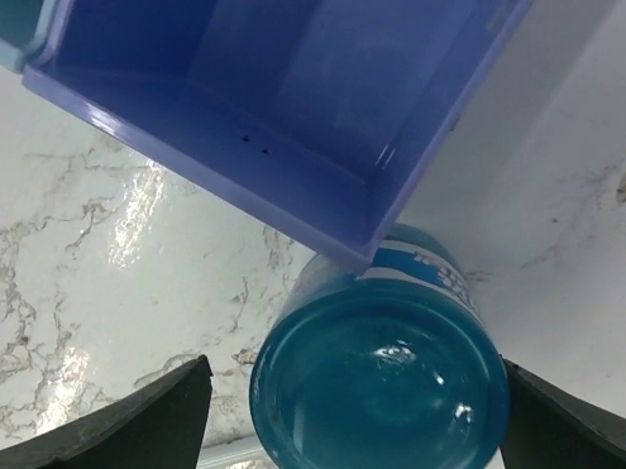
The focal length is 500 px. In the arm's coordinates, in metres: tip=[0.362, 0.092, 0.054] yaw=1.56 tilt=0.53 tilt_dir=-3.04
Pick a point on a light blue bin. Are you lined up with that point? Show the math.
Light blue bin: at (9, 30)
Spot straight below the gripper: (348, 373)
Error right in the picture: about -0.060 m
Error up in the picture: about 0.087 m
Picture right, in the arm's axes = (cos(yaw), sin(yaw)) = (cos(1.56), sin(1.56)) = (0.011, 1.000)
Picture up, in the arm's axes = (-sin(yaw), cos(yaw)) = (-1.000, 0.011)
Move = error right * picture right + error up * picture up = -0.060 * (0.011, 1.000) + 0.087 * (-1.000, 0.011) = (-0.088, -0.059) m
New position = tip + move = (0.362, 0.092) + (-0.088, -0.059) = (0.274, 0.033) m
Distance to move = sqrt((-0.088)^2 + (-0.059)^2) = 0.106 m
Lined up (within 0.02 m)? 0.106 >= 0.02, so no
